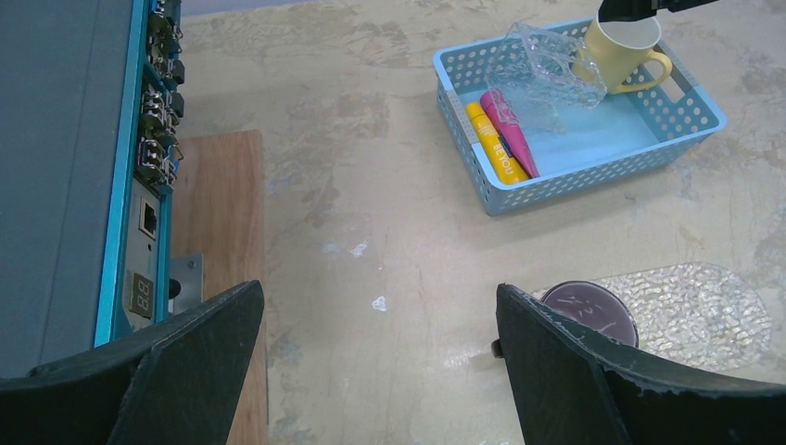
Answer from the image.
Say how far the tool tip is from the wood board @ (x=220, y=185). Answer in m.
About 0.418 meters
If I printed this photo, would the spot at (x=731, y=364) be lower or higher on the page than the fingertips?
Lower
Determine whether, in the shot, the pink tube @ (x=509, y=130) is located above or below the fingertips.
Above
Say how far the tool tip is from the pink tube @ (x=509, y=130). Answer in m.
About 0.417 meters
